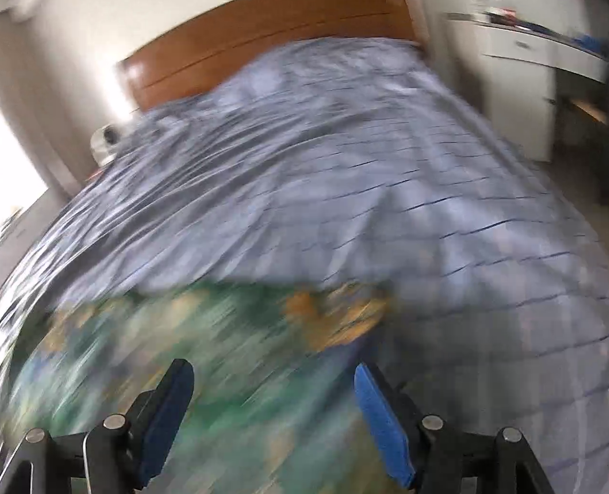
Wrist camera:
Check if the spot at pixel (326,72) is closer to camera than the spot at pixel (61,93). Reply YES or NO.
YES
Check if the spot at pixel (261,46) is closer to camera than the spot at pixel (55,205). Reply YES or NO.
YES
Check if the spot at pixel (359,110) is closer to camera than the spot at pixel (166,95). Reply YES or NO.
YES
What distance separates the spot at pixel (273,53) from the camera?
3.7 feet
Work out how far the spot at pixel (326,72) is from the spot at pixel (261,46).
1.8 feet
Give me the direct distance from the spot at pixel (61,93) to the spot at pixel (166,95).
3.7 feet
